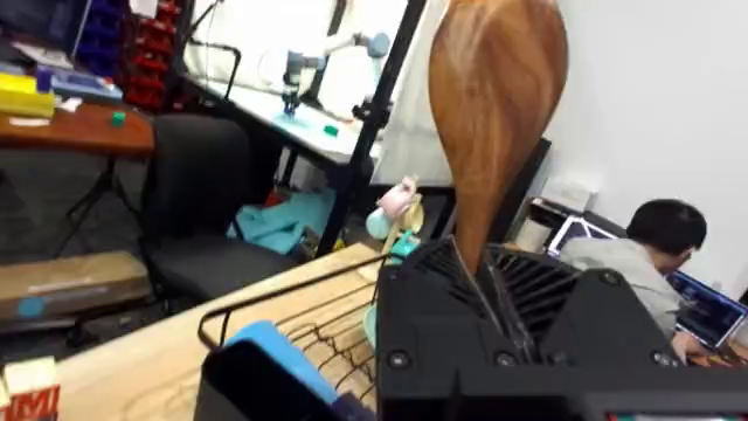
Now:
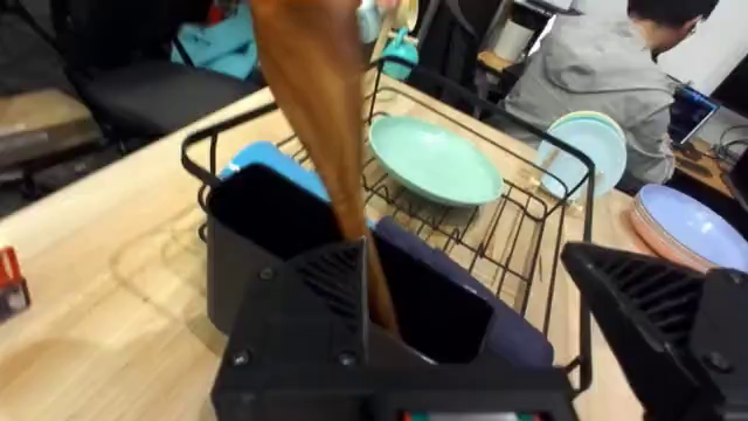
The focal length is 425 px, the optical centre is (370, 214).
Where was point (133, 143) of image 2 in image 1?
[175, 305]
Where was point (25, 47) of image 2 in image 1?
[114, 215]
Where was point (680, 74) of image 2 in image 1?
[702, 277]
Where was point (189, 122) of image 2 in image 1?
[229, 289]
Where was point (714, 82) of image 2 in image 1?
[742, 287]
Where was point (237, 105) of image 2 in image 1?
[261, 284]
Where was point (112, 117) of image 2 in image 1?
[165, 279]
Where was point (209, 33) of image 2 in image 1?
[264, 214]
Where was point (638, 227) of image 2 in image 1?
out of view
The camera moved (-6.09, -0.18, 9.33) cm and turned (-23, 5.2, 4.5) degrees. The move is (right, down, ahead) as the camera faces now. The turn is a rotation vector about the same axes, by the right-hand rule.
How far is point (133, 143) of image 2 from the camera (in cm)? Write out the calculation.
Match in image 1: (175, 305)
Lens distortion: small
Without the rotation = (175, 305) rotated by (23, -5.2, -4.5) degrees = (130, 150)
Parallax in y = 150 − 143 = 7 px, too small to triangulate
Estimated depth ≈ 124.4 cm
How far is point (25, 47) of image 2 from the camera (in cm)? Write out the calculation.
Match in image 1: (114, 215)
Lens distortion: small
Without the rotation = (114, 215) rotated by (23, -5.2, -4.5) degrees = (29, 55)
Parallax in y = 55 − 47 = 8 px, too small to triangulate
Estimated depth ≈ 194.5 cm
